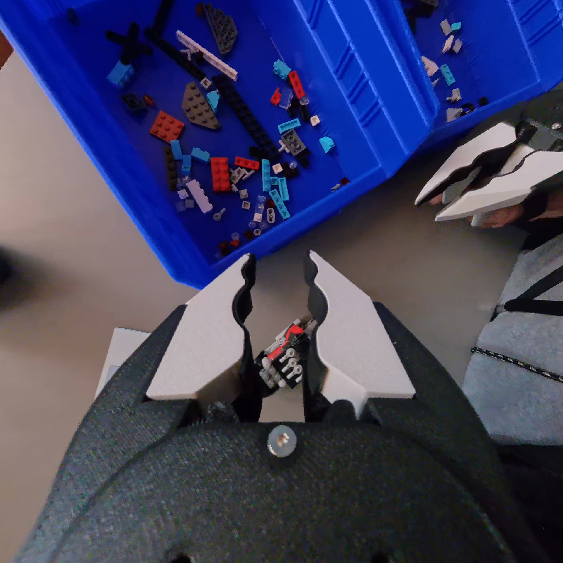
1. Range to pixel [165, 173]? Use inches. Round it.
9 inches
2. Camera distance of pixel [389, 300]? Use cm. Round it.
28 centimeters
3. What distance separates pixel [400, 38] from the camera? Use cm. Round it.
17 centimeters
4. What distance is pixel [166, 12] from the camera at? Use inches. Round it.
9 inches
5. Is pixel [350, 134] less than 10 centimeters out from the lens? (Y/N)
N
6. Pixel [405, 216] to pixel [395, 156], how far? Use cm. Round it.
10 centimeters
